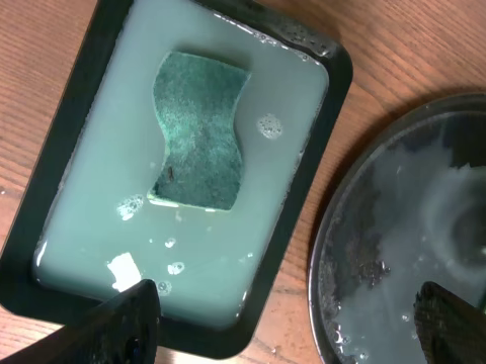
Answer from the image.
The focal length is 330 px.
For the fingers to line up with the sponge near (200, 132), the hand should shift 6.6 cm left.
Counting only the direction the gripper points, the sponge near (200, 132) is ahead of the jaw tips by 17.0 cm.
